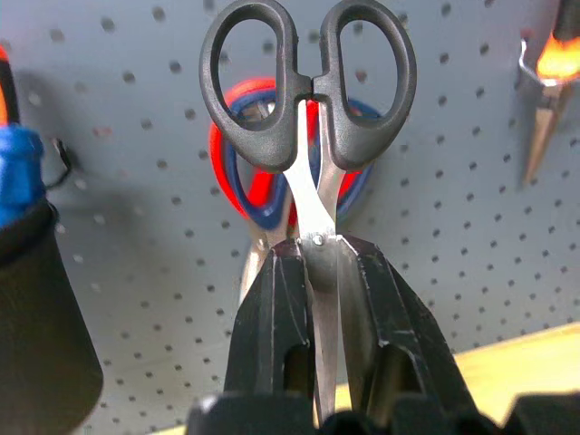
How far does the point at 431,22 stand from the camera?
8.00 inches

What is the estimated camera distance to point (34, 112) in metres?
0.20

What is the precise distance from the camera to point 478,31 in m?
0.21

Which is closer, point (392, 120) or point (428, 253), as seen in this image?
point (392, 120)

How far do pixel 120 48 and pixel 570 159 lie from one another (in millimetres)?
312

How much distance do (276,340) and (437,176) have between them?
22.4 centimetres

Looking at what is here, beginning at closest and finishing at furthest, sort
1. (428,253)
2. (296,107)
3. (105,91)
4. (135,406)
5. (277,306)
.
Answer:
(277,306), (296,107), (105,91), (428,253), (135,406)

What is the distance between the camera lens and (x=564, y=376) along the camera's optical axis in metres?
0.30

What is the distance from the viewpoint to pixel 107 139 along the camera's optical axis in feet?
0.70

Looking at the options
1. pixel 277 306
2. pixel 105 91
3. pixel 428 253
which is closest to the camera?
pixel 277 306

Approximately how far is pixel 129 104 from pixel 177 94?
0.094ft

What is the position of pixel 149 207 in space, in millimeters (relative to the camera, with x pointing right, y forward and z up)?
(-93, 237, 8)

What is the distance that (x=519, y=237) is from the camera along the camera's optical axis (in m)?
0.30

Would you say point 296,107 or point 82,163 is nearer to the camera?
point 296,107

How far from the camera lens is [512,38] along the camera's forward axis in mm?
212

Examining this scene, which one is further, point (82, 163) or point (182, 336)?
point (182, 336)

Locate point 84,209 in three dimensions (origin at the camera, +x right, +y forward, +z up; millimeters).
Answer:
(-133, 232, 6)

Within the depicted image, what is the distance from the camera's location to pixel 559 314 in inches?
13.80

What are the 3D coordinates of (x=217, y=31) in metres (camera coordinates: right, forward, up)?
(-0.021, 0.104, 0.055)

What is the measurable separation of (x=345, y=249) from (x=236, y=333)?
0.04 meters

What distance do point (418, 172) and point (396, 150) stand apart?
2.5cm

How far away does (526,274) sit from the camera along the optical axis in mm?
321

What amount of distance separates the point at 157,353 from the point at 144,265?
0.316ft
